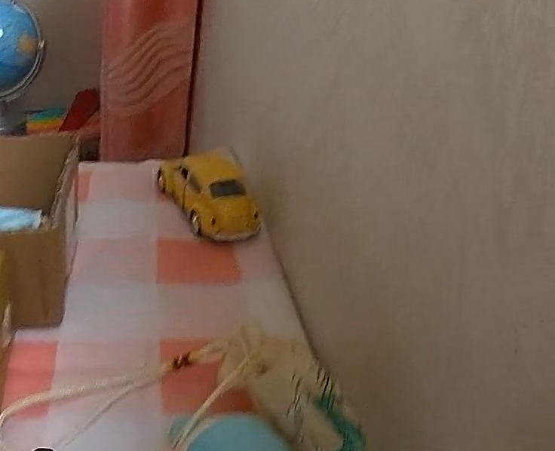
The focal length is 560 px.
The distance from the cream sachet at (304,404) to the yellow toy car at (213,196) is 0.225 m.
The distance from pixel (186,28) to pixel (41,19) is 0.499 m.
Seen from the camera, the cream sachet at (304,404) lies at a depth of 0.197 m.
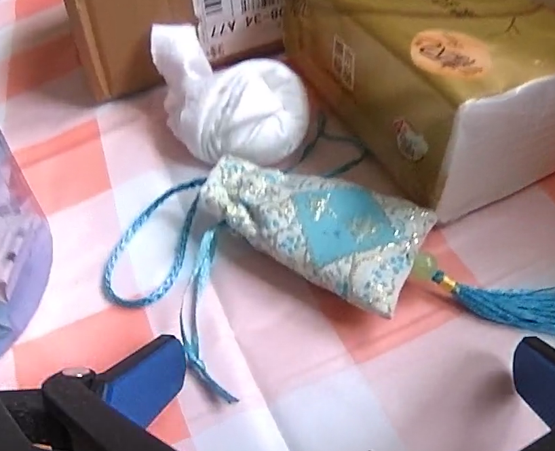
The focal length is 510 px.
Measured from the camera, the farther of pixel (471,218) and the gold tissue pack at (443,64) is pixel (471,218).
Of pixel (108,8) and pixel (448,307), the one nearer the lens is pixel (448,307).
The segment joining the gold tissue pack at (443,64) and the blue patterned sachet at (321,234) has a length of 0.069 m.
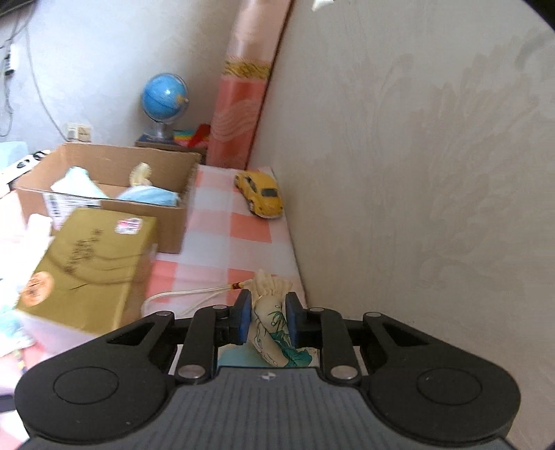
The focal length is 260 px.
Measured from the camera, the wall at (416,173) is 0.145 m away.
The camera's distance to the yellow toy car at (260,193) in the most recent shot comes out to 0.367 m.
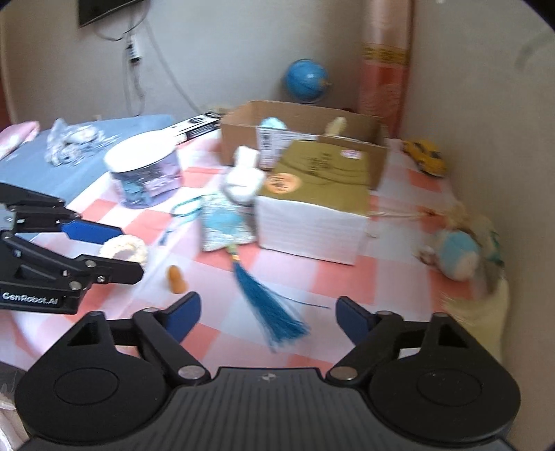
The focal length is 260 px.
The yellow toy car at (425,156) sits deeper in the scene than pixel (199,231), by 0.093 m.
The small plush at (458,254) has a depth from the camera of 0.186 m.
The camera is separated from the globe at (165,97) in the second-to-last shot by 0.857 m.
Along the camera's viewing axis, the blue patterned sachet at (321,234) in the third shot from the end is 0.160 m out.
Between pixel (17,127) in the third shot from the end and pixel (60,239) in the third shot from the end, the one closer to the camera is pixel (60,239) in the third shot from the end.
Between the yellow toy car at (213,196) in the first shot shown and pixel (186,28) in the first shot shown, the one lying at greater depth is pixel (186,28) in the first shot shown.
